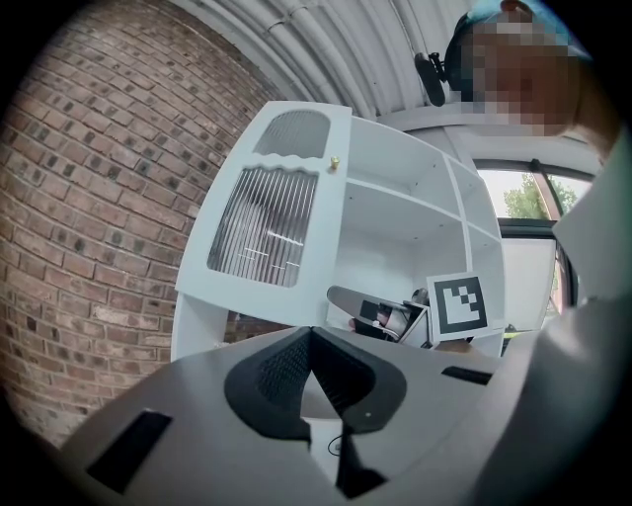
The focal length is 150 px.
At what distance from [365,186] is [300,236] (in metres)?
0.206

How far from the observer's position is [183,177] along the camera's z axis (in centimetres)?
39.2

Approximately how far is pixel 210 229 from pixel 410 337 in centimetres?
35.1

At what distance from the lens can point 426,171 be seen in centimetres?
51.7

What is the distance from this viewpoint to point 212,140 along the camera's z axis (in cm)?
45.8

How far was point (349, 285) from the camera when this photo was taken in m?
0.512

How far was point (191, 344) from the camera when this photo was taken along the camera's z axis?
0.828 feet

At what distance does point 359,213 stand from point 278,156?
0.281m

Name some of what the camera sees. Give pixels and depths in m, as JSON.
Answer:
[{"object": "small gold knob", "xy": [334, 161], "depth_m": 0.286}, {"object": "pane", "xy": [262, 224], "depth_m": 0.276}]

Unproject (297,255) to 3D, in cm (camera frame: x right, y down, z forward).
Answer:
(-2.9, 0.6, 25.8)

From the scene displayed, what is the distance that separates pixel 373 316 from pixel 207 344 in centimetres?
44.2

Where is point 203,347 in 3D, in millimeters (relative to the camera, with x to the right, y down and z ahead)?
(-295, 256, 303)

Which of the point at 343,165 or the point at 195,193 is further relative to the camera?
the point at 195,193

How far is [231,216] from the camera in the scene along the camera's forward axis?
275mm

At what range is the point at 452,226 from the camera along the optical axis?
369 millimetres

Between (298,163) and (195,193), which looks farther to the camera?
(195,193)

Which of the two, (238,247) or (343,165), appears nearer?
(238,247)

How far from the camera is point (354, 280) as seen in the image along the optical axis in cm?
51.6
